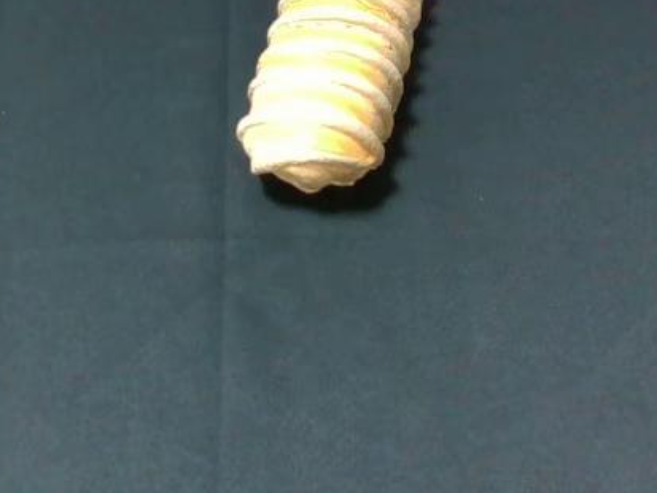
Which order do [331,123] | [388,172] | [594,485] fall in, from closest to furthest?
[594,485]
[331,123]
[388,172]

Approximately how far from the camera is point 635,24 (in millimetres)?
468

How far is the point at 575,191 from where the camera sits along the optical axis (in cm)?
41.8

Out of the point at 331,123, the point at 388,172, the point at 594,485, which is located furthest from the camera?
the point at 388,172

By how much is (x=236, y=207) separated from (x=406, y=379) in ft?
0.335

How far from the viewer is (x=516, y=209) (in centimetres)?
41.2

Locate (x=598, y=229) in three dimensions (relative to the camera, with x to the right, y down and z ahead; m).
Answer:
(0.111, -0.007, 0.409)

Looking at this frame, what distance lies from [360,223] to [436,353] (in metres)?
0.065

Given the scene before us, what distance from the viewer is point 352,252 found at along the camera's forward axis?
398 mm

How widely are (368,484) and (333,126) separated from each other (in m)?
0.139

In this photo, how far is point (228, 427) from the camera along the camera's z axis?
358 mm

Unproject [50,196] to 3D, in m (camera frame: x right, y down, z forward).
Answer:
(-0.118, -0.021, 0.405)

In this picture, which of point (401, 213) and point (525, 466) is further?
point (401, 213)

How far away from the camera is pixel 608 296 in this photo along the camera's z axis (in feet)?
1.291

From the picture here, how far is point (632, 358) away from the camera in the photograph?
0.380 m

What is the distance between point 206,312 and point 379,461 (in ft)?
0.291

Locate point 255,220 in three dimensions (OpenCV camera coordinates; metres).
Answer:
(-0.031, -0.011, 0.404)

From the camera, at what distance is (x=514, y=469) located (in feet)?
1.167

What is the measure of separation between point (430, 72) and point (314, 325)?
141 millimetres

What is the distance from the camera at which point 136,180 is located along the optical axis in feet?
1.349

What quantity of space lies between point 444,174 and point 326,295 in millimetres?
78

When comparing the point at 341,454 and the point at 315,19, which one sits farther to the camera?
the point at 315,19
